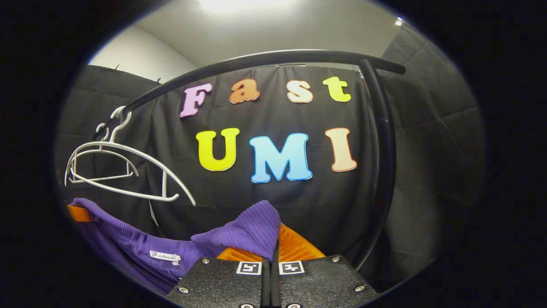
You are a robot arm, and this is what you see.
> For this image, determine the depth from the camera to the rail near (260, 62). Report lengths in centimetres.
Roughly 12.4 cm.
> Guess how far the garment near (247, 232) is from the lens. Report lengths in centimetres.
Roughly 10.3 cm.
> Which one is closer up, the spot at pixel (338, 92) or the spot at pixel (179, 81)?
The spot at pixel (179, 81).
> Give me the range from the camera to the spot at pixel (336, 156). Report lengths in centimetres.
Roughly 91.4 cm.
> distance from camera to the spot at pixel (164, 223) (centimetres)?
Roughly 77.2 cm.
